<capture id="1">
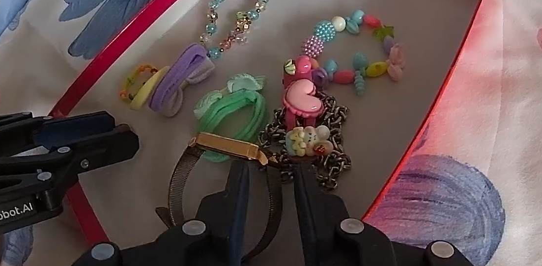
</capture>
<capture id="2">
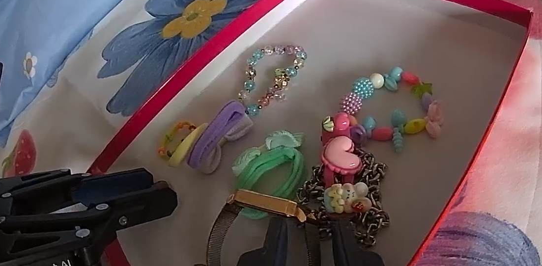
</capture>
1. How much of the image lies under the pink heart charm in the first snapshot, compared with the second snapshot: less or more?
more
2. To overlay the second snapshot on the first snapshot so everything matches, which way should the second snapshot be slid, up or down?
up
